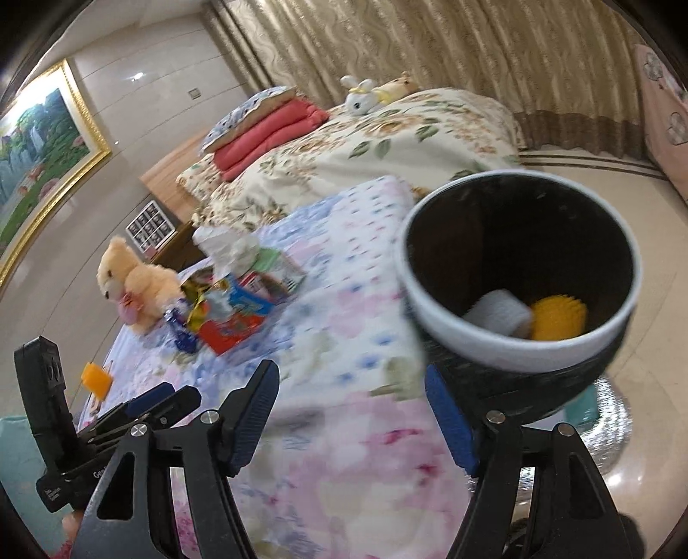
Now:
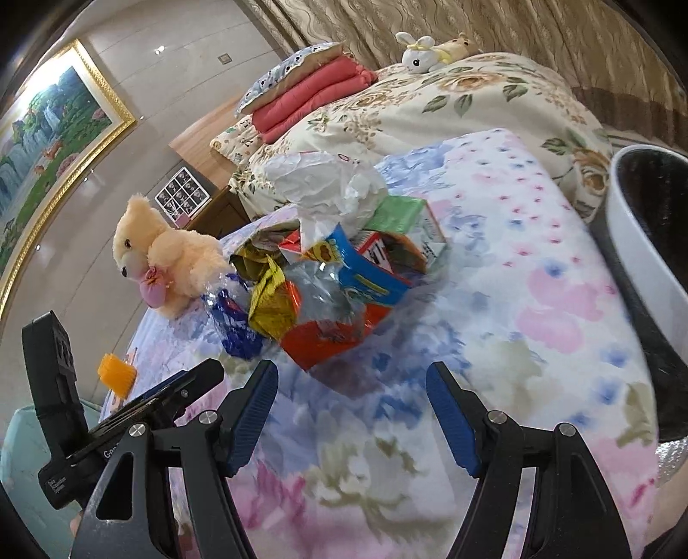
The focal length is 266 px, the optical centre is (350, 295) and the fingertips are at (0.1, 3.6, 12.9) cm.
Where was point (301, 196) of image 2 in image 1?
[213, 252]
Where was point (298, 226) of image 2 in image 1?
[214, 269]
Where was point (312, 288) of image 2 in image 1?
[219, 305]
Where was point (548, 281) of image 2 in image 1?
[351, 295]
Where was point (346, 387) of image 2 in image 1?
[235, 362]
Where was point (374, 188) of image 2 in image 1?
[247, 247]
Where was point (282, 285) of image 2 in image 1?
[202, 303]
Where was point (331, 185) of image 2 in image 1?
[227, 246]
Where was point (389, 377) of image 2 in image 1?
[256, 355]
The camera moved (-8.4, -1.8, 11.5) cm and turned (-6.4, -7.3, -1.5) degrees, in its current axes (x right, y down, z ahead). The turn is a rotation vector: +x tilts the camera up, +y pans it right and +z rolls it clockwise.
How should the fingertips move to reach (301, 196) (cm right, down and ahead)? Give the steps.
Match in image 1: (213, 252)
Lens distortion: too large to triangulate
Depth by eye ≈ 15.2 cm
Right of the camera ≈ -3.0 cm
Down from the camera ≈ -6.0 cm
From the fingertips = (right, down, depth) - fingertips = (-3.0, -6.0, 15.2) - (0.1, 3.6, 12.9) = (-3.1, -9.6, 2.3) cm
Would closing now pinch that exact spot? no
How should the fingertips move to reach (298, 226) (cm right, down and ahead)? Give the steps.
Match in image 1: (214, 269)
Lens distortion: too large to triangulate
Depth by eye ≈ 23.5 cm
Right of the camera ≈ -4.7 cm
Down from the camera ≈ -6.3 cm
From the fingertips = (right, down, depth) - fingertips = (-4.7, -6.3, 23.5) - (0.1, 3.6, 12.9) = (-4.8, -9.9, 10.6) cm
Would closing now pinch that exact spot? no
